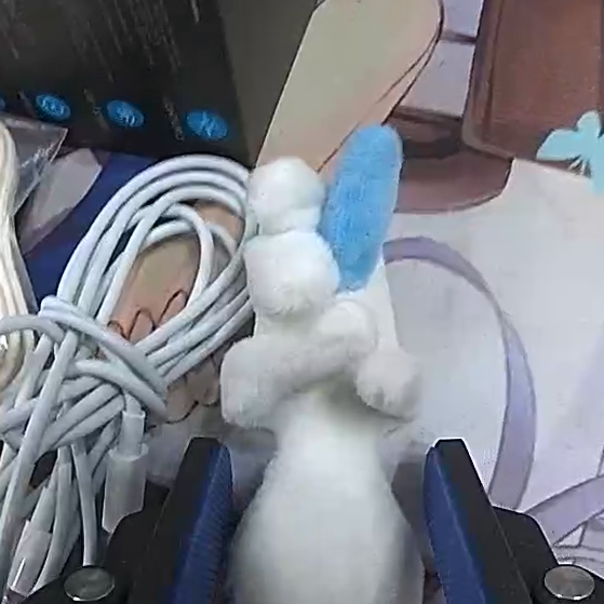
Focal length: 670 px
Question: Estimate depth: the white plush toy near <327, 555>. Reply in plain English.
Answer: Roughly 10.3 cm.

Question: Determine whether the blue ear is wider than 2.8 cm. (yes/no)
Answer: no

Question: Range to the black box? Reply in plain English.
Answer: About 12.5 cm.

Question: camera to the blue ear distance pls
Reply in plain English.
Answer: Roughly 12.4 cm.

